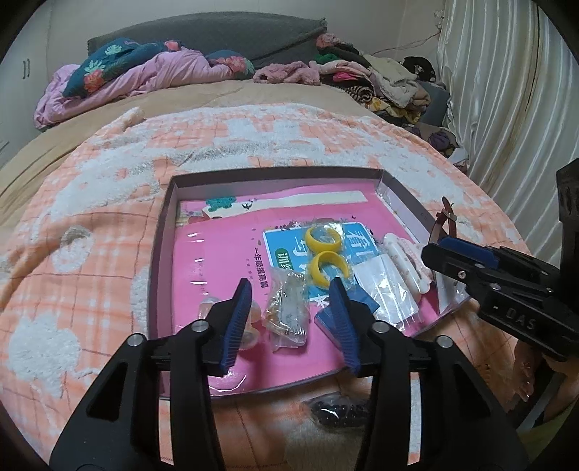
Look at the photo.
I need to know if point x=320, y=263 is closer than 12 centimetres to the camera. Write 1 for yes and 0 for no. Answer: 0
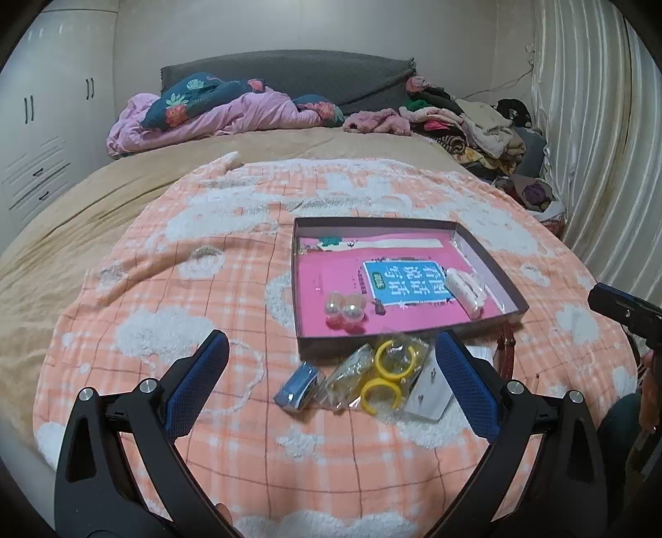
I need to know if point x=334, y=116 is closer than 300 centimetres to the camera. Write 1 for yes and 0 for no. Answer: 1
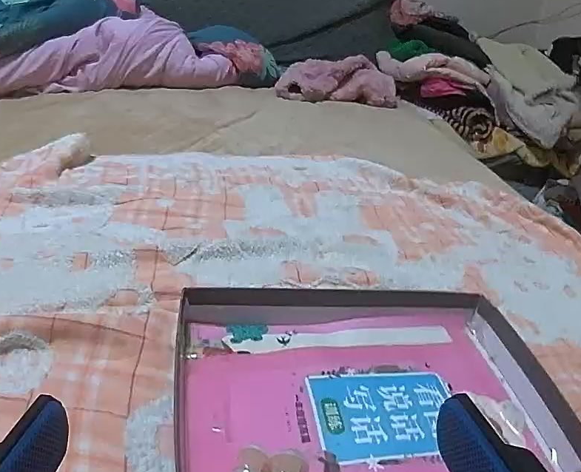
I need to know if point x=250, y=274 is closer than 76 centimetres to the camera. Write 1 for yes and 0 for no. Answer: 1
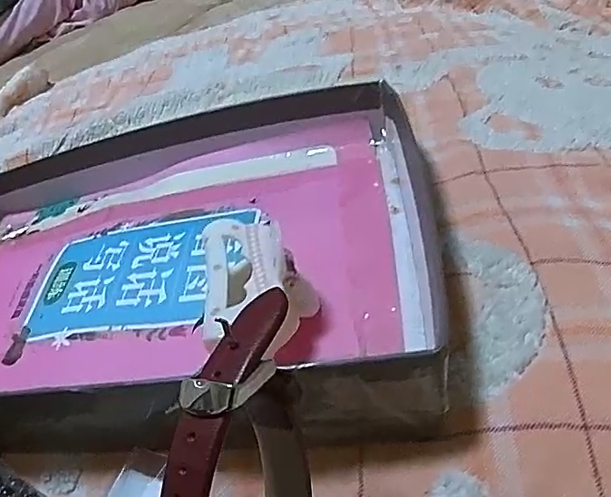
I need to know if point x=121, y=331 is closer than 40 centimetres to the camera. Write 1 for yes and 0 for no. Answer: 1
